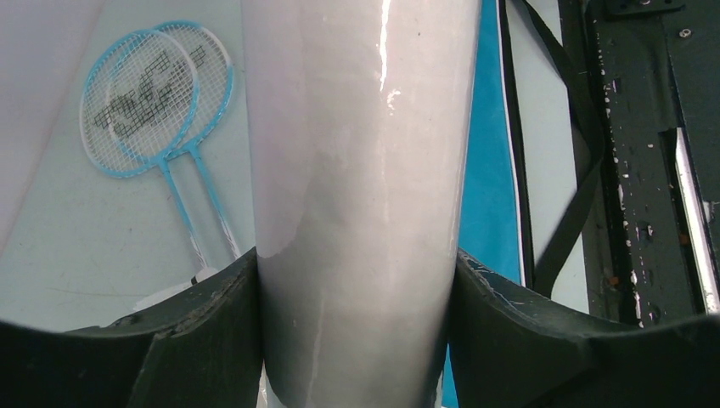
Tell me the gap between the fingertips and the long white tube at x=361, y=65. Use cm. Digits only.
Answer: 8.6
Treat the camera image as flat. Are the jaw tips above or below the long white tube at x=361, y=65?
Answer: below
